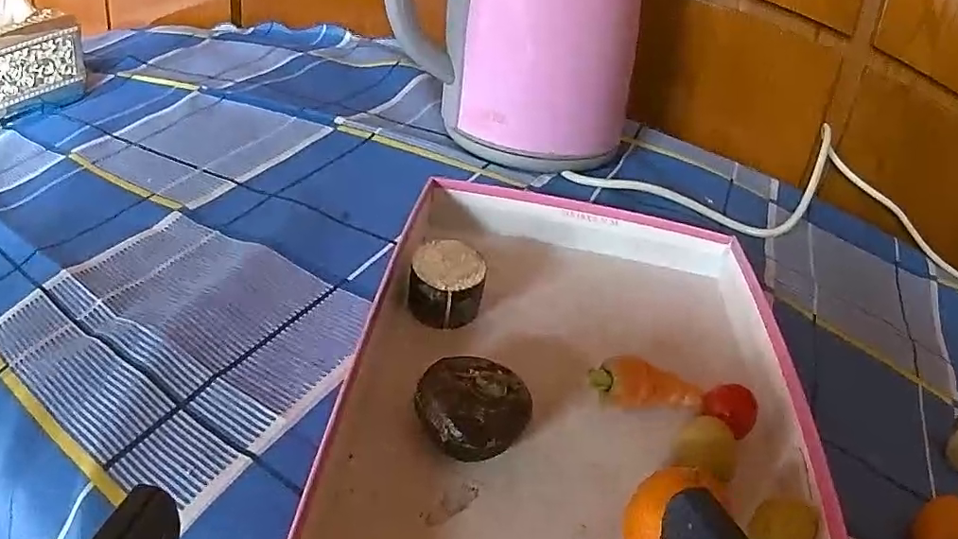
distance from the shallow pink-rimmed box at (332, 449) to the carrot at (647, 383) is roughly 133 millimeters
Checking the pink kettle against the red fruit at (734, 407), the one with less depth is the red fruit.
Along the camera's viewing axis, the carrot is 230 millimeters out.
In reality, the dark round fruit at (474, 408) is 42 millimeters wide.
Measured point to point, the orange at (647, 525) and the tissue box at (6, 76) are 636 millimeters apart.
